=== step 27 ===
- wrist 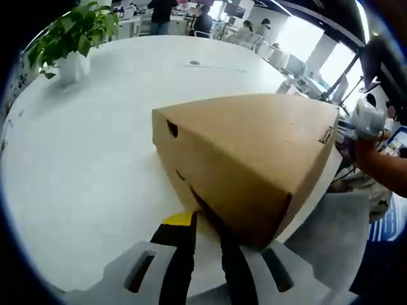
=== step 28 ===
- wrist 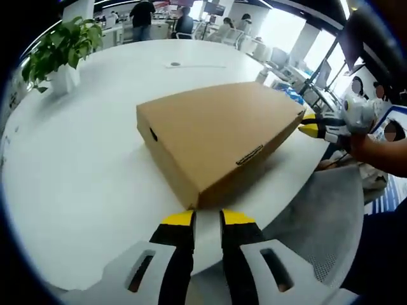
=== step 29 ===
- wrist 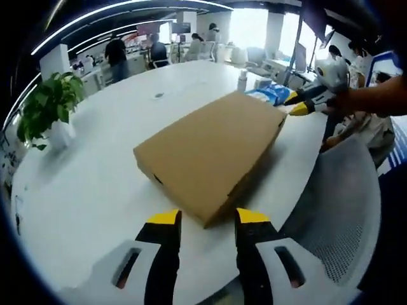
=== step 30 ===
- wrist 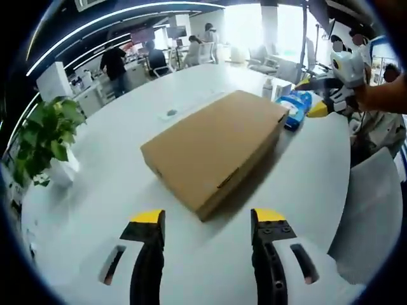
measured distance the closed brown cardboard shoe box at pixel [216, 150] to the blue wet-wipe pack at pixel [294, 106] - 371 mm
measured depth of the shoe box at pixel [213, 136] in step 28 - 129 mm
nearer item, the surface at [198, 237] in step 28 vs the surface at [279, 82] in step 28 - The surface at [198, 237] in step 28
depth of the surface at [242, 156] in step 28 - 117 mm
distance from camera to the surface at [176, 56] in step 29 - 3138 mm
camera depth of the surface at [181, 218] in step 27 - 93 mm
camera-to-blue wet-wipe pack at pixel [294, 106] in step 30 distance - 379 mm
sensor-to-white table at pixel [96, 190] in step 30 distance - 260 mm
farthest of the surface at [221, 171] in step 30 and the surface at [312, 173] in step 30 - The surface at [312, 173] in step 30
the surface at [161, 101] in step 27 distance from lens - 278 mm
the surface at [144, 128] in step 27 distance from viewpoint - 230 mm
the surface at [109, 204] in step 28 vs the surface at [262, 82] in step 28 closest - The surface at [109, 204] in step 28
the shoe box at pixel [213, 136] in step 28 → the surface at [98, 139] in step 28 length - 248 mm
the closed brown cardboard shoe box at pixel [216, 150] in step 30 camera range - 204 mm
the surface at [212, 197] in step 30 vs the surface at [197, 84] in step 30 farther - The surface at [197, 84] in step 30
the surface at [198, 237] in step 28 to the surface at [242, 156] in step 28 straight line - 145 mm
